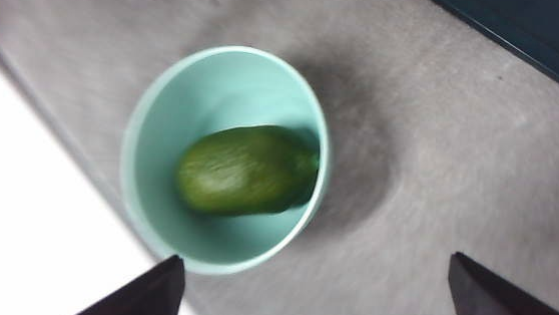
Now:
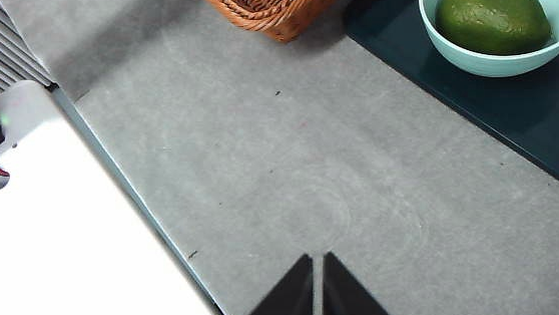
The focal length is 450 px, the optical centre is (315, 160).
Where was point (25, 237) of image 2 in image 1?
out of view
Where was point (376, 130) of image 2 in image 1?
[337, 45]
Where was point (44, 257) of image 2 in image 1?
out of view
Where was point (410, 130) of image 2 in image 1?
[380, 41]
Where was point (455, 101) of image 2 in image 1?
out of view
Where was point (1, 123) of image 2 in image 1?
out of view
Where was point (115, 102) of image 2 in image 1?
[34, 35]
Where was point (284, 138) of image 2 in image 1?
hidden
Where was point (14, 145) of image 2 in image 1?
out of view
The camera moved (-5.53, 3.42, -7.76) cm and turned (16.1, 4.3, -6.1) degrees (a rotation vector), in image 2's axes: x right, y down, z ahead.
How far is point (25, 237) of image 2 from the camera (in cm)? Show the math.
In image 1: out of view, so can't triangulate
Estimated depth ≈ 41.0 cm
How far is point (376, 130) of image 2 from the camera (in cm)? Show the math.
In image 1: (337, 45)
Lens distortion: small
Without the rotation = (337, 45) rotated by (-16.1, -4.3, 6.1) degrees = (308, 175)
Parallax in x = 308 - 376 = -68 px
Pixels from centre = 308 - 315 = -7 px
Depth = (focal length × move right - pixels from centre × move ahead) / parallax = (450 × (-5.53) - (-7) × (-7.76)) / (-68) = (-2488.5 - 54.32) / (-68) = -2542.82 / (-68) = 37.4 cm
